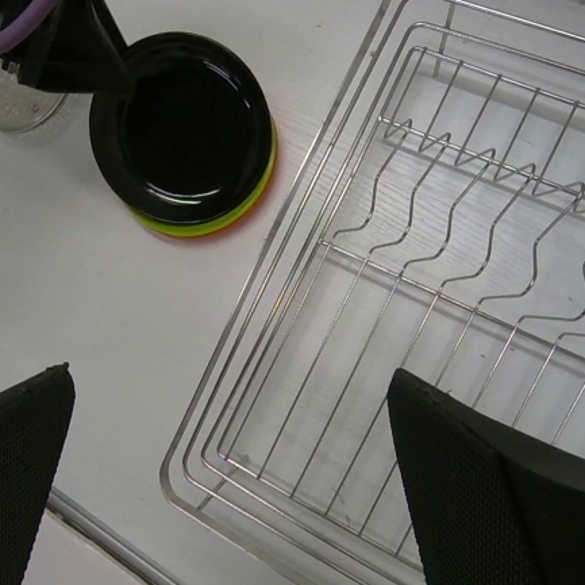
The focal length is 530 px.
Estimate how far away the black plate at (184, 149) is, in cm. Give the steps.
Actual span ≈ 15.2 cm
Opposite edges: (128, 205), (237, 57)
Apparent span = √((237 − 128)² + (205 − 57)²) = 184 px
Distance from the camera = focal length × actual span / apparent span = 530 × 15.2 / 184 = 43.8 cm
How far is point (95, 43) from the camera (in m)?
0.35
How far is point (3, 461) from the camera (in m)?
0.11
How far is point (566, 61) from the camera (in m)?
0.41
